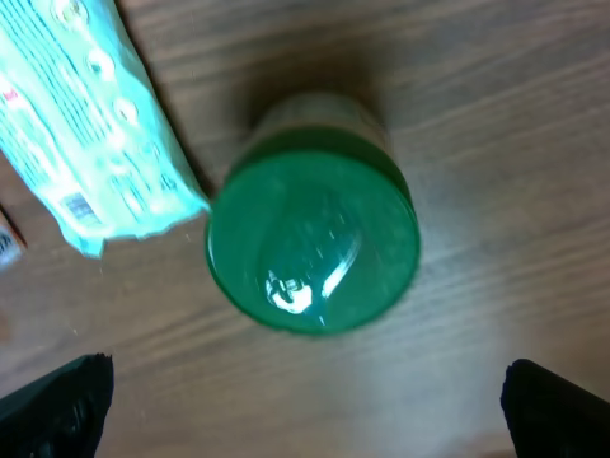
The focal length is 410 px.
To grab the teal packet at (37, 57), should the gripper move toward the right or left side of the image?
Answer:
left
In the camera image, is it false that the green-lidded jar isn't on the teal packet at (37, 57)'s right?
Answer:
yes
